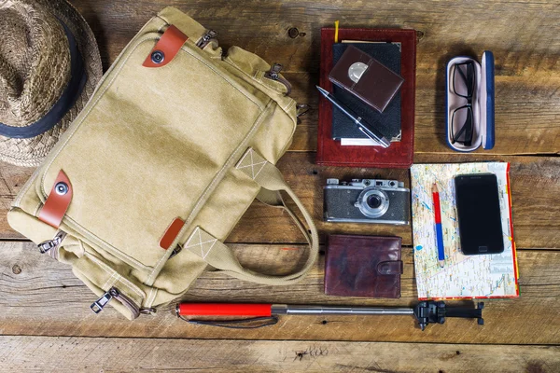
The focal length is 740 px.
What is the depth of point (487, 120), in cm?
117.0
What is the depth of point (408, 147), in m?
1.19
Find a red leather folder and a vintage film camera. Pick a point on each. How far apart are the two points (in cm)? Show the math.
Red leather folder: at (407, 104), depth ≈ 119.1 cm
Vintage film camera: at (367, 201), depth ≈ 120.6 cm
Gap in the image plane ≈ 16.8 cm
Depth gap = 120.6 - 119.1 = 1.5 cm
Straight-line distance = √(gap in the image plane² + depth gap²) = √(16.8² + 1.5²) = 16.9 cm
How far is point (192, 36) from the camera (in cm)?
111.2
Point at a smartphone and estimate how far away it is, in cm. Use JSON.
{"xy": [479, 214], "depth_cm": 122.6}
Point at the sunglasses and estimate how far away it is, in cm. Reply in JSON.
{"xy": [466, 110], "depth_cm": 122.2}
